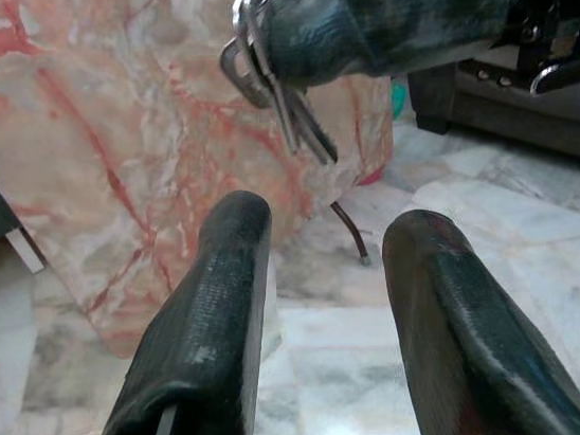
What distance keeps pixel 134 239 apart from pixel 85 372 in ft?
1.783

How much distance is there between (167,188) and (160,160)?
0.052 metres

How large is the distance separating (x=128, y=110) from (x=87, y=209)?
16.1 centimetres

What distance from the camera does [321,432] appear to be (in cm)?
84.6

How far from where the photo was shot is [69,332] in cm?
115.3

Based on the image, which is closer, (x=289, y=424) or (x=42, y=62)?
(x=42, y=62)

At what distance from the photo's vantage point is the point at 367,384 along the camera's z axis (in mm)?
907

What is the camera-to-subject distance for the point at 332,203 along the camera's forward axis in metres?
1.120

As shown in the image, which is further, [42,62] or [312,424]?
[312,424]

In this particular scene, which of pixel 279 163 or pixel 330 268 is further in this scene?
pixel 330 268

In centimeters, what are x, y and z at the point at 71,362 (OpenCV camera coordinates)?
(-55.1, 36.5, 107.9)

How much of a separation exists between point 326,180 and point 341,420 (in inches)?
20.41

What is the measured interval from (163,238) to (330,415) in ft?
1.613

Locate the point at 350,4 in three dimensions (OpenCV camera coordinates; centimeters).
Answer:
(1.4, -4.9, 9.5)

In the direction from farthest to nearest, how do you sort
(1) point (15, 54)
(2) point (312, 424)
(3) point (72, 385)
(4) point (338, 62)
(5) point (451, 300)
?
(3) point (72, 385)
(2) point (312, 424)
(1) point (15, 54)
(4) point (338, 62)
(5) point (451, 300)

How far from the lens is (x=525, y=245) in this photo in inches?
45.76

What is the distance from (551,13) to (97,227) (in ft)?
2.176

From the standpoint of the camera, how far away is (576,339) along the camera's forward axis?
0.934 meters

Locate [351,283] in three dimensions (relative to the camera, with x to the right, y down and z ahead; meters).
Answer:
(0.163, 0.173, 1.119)

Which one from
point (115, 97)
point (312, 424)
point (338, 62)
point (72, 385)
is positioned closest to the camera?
point (338, 62)

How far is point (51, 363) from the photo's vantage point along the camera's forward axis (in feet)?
3.554

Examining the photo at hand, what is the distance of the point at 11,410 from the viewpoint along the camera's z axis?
993 millimetres

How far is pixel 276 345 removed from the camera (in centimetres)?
100.5
